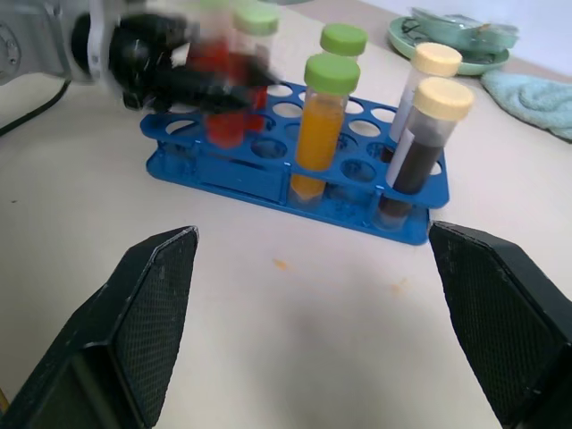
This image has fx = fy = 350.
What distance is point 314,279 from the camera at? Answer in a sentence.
In this image, the depth of point 314,279 is roughly 24.8 cm.

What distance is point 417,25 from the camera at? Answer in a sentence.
In this image, the depth of point 417,25 is roughly 56.9 cm.

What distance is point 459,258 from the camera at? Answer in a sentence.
In this image, the depth of point 459,258 is roughly 8.5 cm.

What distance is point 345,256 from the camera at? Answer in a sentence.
In this image, the depth of point 345,256 is roughly 26.6 cm.

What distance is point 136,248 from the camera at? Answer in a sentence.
In this image, the depth of point 136,248 is roughly 7.5 cm.

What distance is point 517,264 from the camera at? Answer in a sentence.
In this image, the depth of point 517,264 is roughly 7.0 cm.

